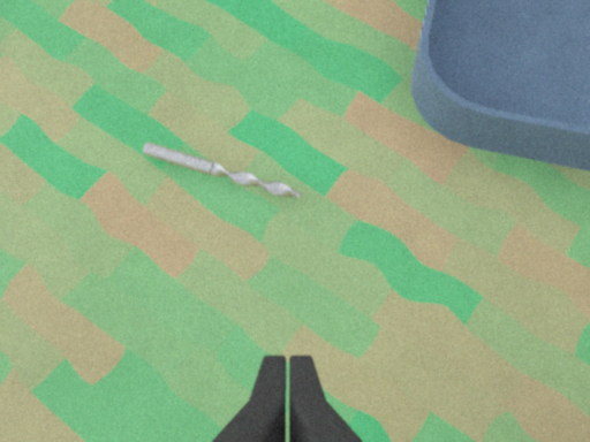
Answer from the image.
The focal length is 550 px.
Seen from the camera, the point at (x=0, y=388) lies at a depth of 0.22 m.
From the lens, the point at (x=225, y=197) is about 0.24 m away.
The point at (x=182, y=223) appears at a camera distance of 0.24 m.
The distance between the camera and the point at (x=395, y=389) comes out to 0.21 m.
The camera is separated from the point at (x=16, y=299) by 0.23 m.
The point at (x=496, y=176) lies at roughly 0.24 m from the camera.
The point at (x=317, y=314) has a depth from the camera of 0.22 m.
